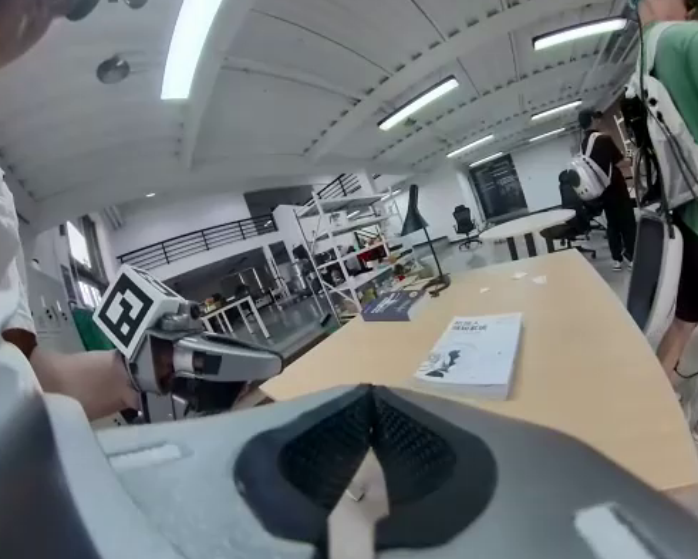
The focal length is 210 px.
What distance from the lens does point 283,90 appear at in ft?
5.722

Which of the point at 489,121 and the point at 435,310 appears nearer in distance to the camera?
the point at 435,310

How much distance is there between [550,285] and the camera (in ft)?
1.652

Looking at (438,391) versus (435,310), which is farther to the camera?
(435,310)

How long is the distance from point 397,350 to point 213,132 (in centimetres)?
283.4

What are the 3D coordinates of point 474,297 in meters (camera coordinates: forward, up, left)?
(0.688, -0.067, -0.441)

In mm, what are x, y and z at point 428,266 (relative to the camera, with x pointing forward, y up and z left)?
(3761, 236, -1448)

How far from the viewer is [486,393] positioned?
11.60 inches

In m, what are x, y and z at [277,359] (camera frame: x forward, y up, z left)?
(0.200, -0.077, 0.070)

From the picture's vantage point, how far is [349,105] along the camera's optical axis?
7.752 ft

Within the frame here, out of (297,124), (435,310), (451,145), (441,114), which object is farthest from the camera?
(451,145)

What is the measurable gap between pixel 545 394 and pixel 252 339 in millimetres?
3910

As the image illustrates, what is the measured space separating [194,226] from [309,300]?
5013 mm

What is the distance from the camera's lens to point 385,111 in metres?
2.716

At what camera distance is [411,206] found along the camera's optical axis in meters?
0.944

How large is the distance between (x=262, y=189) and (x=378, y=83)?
7.454m

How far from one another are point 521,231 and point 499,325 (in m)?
1.560

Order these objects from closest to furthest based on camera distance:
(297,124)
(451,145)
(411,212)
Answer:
(411,212) → (297,124) → (451,145)

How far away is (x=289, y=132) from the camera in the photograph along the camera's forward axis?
257.1cm

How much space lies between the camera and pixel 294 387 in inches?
23.42

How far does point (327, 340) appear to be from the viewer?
87.0 cm

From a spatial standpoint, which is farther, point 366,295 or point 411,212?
point 366,295

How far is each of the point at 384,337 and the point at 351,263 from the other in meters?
5.544
